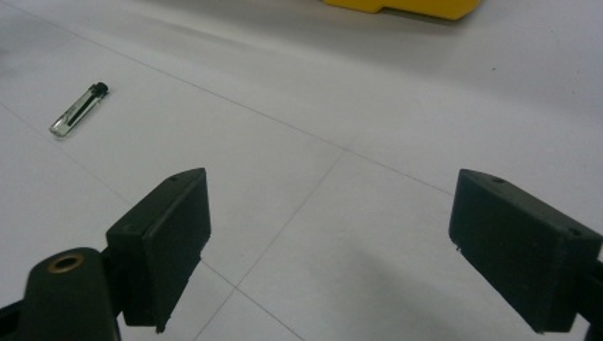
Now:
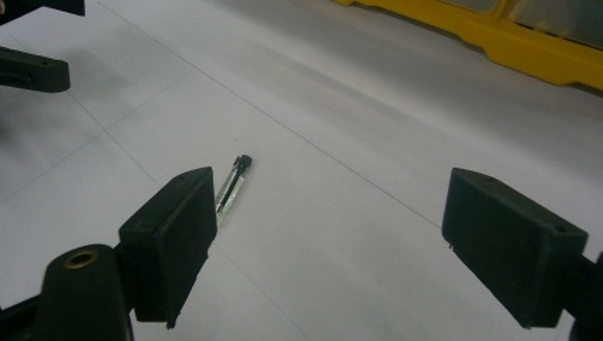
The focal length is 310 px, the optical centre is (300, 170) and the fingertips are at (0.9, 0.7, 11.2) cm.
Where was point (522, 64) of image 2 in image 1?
[345, 0]
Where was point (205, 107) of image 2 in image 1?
[79, 60]
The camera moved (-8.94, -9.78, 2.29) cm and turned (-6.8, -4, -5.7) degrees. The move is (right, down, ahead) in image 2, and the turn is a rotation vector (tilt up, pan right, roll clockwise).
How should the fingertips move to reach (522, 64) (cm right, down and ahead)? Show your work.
Match in image 1: (345, 0)
Lens distortion: small
With the camera's turn undone = (345, 0) rotated by (6.8, 4, 5.7) degrees = (392, -47)
Disparity in x = 392 - 522 = -130 px
Pixels from centre = 392 - 300 = 92 px
Depth = (focal length * move right - pixels from centre * move ahead) / disparity = (310 * (-8.94) - 92 * 2.29) / (-130) = (-2771.4 - 210.68) / (-130) = -2982.08 / (-130) = 22.9 cm
Right of the camera: about 16.6 cm
Down from the camera: about -7.9 cm
Offset = (right, down, depth) - fingertips = (16.6, -7.9, 22.9) - (0.9, 0.7, 11.2) = (15.7, -8.6, 11.7) cm
Is that point where the fingertips would close? no
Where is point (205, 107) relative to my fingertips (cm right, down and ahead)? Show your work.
Match in image 1: (79, 60)
Lens distortion: small
With the camera's turn undone = (79, 60) rotated by (6.8, 4, 5.7) degrees = (113, 2)
Disparity in y = 2 - 107 = -105 px
Pixels from centre = 2 - 170 = -168 px
Depth = (focal length * move down - pixels from centre * move ahead) / disparity = (310 * (-9.78) - (-168) * 2.29) / (-105) = (-3031.8 - (-384.72)) / (-105) = -2647.08 / (-105) = 25.2 cm
Right of the camera = (x - centre x) * depth / focal length = (205 - 300) * 25.2 / 310 = -7.7 cm
Down from the camera = (y - centre y) * depth / focal length = (107 - 170) * 25.2 / 310 = -5.1 cm
Offset = (right, down, depth) - fingertips = (-7.7, -5.1, 25.2) - (0.9, 0.7, 11.2) = (-8.6, -5.8, 14.0) cm
Is that point where the fingertips would close? no
